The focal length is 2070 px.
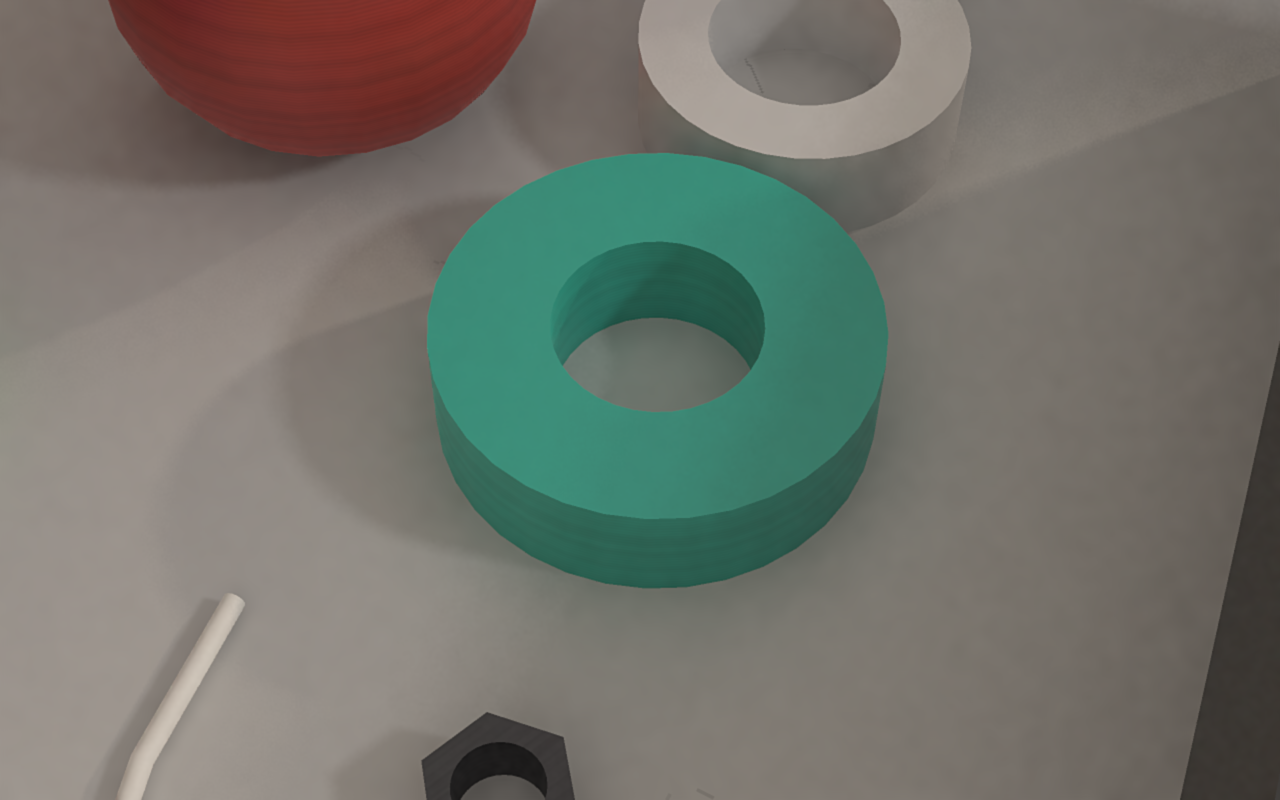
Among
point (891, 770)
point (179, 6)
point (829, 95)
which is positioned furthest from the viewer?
point (829, 95)

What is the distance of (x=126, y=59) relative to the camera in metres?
0.366

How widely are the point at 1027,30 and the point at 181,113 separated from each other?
0.150m

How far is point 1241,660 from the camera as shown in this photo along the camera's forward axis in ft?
0.857

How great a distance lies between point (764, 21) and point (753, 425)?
0.311ft

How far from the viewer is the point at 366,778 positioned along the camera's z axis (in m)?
0.286

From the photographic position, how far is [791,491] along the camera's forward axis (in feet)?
0.960

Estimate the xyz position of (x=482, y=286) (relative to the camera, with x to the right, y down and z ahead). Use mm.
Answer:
(-24, -17, 312)

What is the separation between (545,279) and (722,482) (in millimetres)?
45

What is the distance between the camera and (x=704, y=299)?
32.6 centimetres

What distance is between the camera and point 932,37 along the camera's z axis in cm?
34.3

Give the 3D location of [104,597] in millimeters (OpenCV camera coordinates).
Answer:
(-78, 29, 302)

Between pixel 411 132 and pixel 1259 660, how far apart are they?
0.522ft

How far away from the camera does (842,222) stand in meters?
0.341

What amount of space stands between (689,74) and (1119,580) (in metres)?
0.106

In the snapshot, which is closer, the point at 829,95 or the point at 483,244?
the point at 483,244

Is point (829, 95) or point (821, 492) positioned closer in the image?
point (821, 492)

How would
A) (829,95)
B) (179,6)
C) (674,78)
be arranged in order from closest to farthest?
(179,6) < (674,78) < (829,95)

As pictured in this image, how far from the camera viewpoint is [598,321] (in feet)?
1.079

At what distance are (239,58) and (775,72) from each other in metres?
0.100

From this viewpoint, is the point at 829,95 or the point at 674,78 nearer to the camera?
the point at 674,78

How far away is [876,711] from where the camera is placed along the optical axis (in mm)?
292

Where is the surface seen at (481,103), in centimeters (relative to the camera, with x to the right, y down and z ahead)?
(-2.8, -5.2, 36.0)
